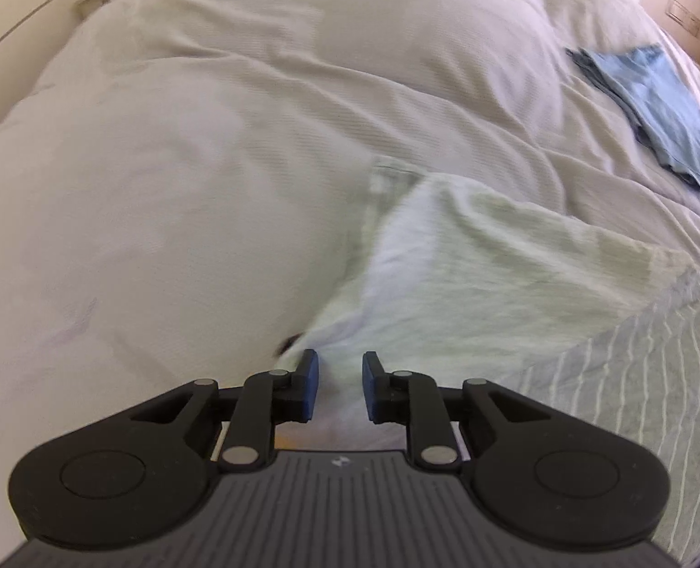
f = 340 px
Please determine how far apart the point at (399, 493) and the point at (336, 405) are. (Unit: centimeters) Leave out the unit.
9.8
Report the point-to-point distance between the point at (487, 44) and the point at (401, 375). (Unit: centimeters) Leave out the unit.
29.9
Please tell me the depth of the point at (487, 44) as seen from the camera. (Unit: centimeters) Leave out the unit.
23.4
How much deeper does the point at (336, 405) sit in the image than the point at (401, 375) (centimeters)? Leave out the unit.
4.4
